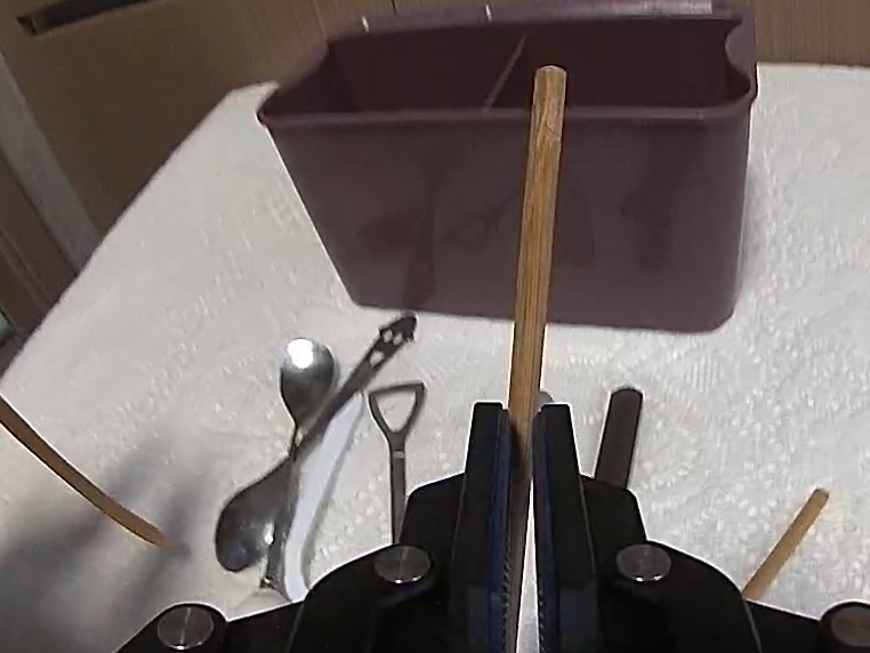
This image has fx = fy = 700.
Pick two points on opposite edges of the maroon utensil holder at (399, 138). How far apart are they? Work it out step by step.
True span ≈ 13.2 cm
Edge pixels: (492, 316), (513, 8)
Apparent span = sqrt((513 - 492)^2 + (316 - 8)^2) = 309 px
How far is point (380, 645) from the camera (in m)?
0.063
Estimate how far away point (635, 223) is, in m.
0.247
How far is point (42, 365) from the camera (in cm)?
33.1
